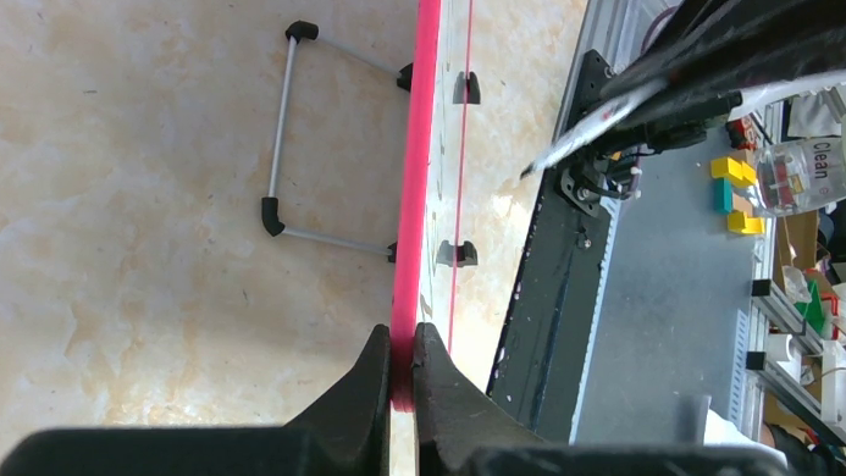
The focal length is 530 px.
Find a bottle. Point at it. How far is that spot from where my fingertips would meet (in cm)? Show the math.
Where the fingertips would meet: at (405, 337), depth ≈ 14.9 cm
Bottle: at (816, 170), depth ≈ 82.0 cm
Forward = object depth - fingertip depth = 82.0 - 14.9 = 67.1 cm
Right of the fingertips ≈ 64.6 cm
Down from the fingertips ≈ -17.4 cm
Straight-line distance = sqrt(forward^2 + right^2 + down^2) = sqrt(67.1^2 + 64.6^2 + (-17.4)^2) = 94.8 cm
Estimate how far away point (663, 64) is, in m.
0.233
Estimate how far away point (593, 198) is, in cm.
58.2
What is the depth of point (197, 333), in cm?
31.6
